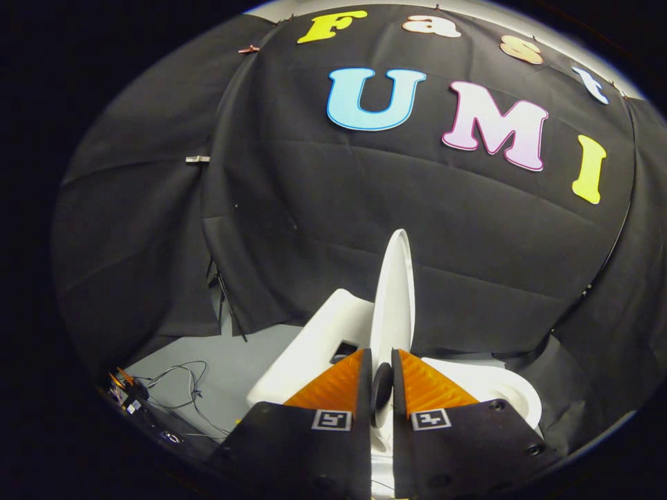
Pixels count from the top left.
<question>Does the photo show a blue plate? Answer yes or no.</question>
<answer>no</answer>
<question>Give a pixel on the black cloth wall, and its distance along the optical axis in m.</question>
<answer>[322, 208], 0.772 meters</answer>
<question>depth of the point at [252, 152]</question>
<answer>0.769 meters</answer>
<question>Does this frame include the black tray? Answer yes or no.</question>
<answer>no</answer>
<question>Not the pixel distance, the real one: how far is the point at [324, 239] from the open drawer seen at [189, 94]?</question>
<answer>open drawer not found</answer>
